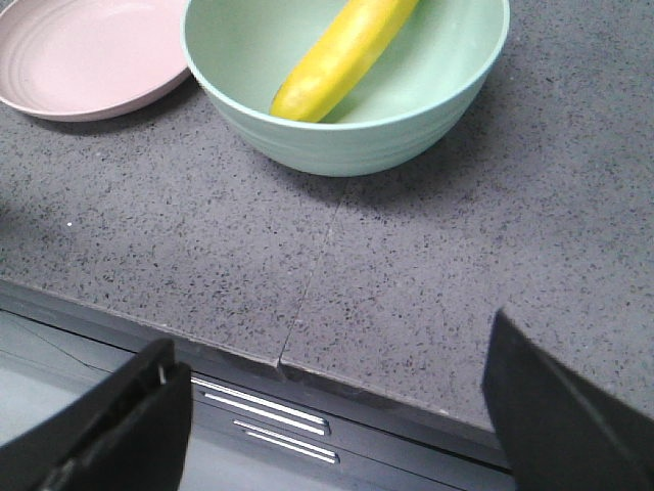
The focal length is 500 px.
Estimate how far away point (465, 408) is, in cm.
27.5
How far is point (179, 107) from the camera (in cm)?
40.1
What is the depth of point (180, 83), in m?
0.40
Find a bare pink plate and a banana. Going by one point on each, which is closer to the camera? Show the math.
Bare pink plate: pixel (82, 56), depth ≈ 43.3 cm
Banana: pixel (341, 52), depth ≈ 33.9 cm
Comparison: 33.9 < 43.3
Closer to the camera: banana
